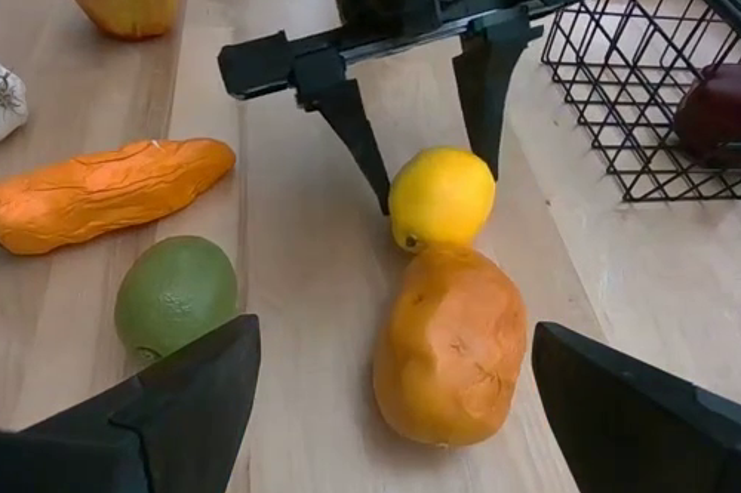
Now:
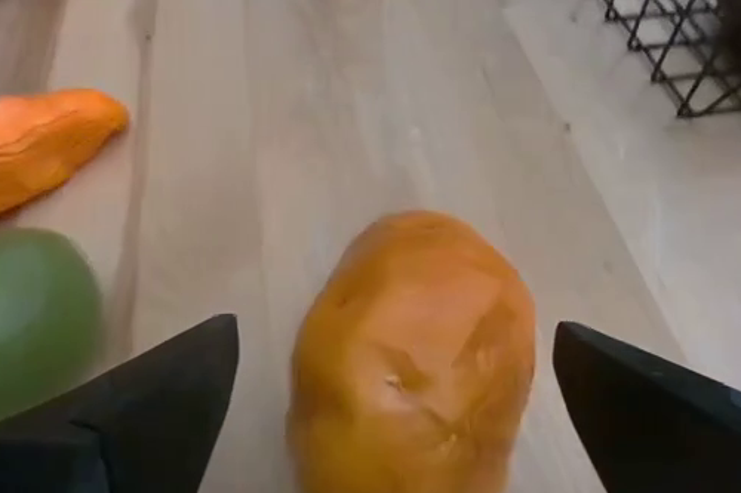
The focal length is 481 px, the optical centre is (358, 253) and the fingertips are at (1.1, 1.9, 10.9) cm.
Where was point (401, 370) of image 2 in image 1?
[458, 339]
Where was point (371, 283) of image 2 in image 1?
[436, 290]
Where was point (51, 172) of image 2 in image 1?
[186, 197]
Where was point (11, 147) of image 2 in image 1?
[167, 177]
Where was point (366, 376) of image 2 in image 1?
[438, 342]
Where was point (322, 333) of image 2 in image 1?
[405, 319]
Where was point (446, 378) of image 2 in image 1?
[483, 345]
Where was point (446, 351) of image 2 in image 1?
[482, 331]
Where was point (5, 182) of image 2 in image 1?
[158, 201]
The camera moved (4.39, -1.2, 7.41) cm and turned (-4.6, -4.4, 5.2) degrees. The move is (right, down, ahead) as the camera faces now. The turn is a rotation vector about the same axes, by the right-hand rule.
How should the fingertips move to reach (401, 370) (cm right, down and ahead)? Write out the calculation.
Match in image 1: (458, 339)
Lens distortion: small
Corrected for the turn = (458, 339) rotated by (4.6, 4.4, -5.2) degrees = (502, 290)
Disparity in x = 502 - 401 = 101 px
Pixels from centre = 502 - 358 = 144 px
Depth = (focal length * move right - pixels from centre * move ahead) / disparity = (481 * 4.39 - 144 * 7.41) / 101 = (2111.59 - 1067.04) / 101 = 1044.55 / 101 = 10.3 cm
Right of the camera = (x - centre x) * depth / focal length = (401 - 358) * 10.3 / 481 = 0.9 cm
Down from the camera = (y - centre y) * depth / focal length = (370 - 253) * 10.3 / 481 = 2.5 cm
Offset = (right, down, depth) - fingertips = (0.9, 2.5, 10.3) - (1.1, 1.9, 10.9) = (-0.2, 0.6, -0.6) cm
If I closed now, would that point be between the fingertips? yes
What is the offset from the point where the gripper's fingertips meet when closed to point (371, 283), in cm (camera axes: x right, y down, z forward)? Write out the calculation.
Match in image 1: (436, 290)
Lens distortion: small
Corrected for the turn = (436, 290) rotated by (4.6, 4.4, -5.2) degrees = (476, 243)
Disparity in x = 476 - 371 = 105 px
Pixels from centre = 476 - 358 = 118 px
Depth = (focal length * move right - pixels from centre * move ahead) / disparity = (481 * 4.39 - 118 * 7.41) / 105 = (2111.59 - 874.38) / 105 = 1237.21 / 105 = 11.8 cm
Right of the camera = (x - centre x) * depth / focal length = (371 - 358) * 11.8 / 481 = 0.3 cm
Down from the camera = (y - centre y) * depth / focal length = (283 - 253) * 11.8 / 481 = 0.7 cm
Offset = (right, down, depth) - fingertips = (0.3, 0.7, 11.8) - (1.1, 1.9, 10.9) = (-0.8, -1.2, 0.9) cm
If I closed now, would that point be between the fingertips? maybe
